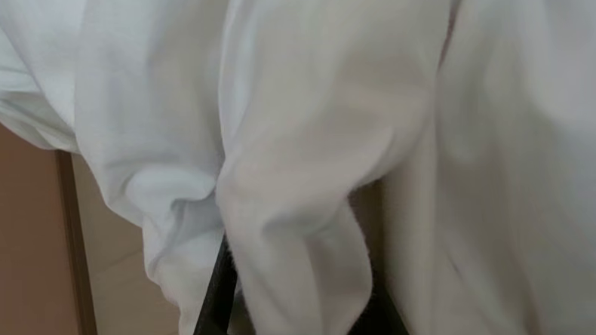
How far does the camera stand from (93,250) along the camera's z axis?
1.099 m

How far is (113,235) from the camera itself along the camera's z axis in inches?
41.78

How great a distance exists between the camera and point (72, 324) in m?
1.075

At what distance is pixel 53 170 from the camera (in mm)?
1227

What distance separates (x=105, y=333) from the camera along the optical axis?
1037 mm

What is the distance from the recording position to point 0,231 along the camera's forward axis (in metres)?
1.037

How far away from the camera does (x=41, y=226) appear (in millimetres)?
1126

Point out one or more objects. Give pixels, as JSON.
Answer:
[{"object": "duvet", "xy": [299, 182]}]
